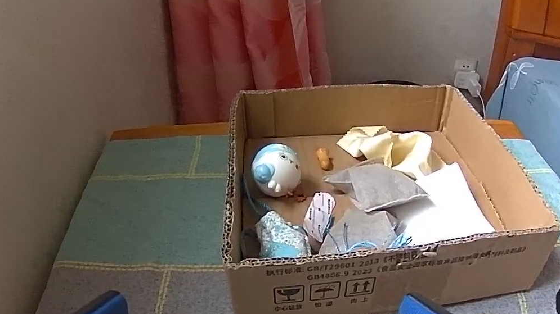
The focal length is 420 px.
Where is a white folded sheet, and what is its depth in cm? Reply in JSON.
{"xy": [448, 201], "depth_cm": 34.8}
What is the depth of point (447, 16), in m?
1.16
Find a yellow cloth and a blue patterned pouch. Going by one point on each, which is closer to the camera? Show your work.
Yellow cloth: pixel (387, 148), depth ~ 39.2 cm
Blue patterned pouch: pixel (280, 241), depth ~ 31.8 cm
Depths: 31.8 < 39.2
Closer: blue patterned pouch
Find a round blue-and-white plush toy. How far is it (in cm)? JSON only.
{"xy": [276, 169], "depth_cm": 36.6}
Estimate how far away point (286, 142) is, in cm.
47.1
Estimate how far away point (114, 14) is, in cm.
53.7
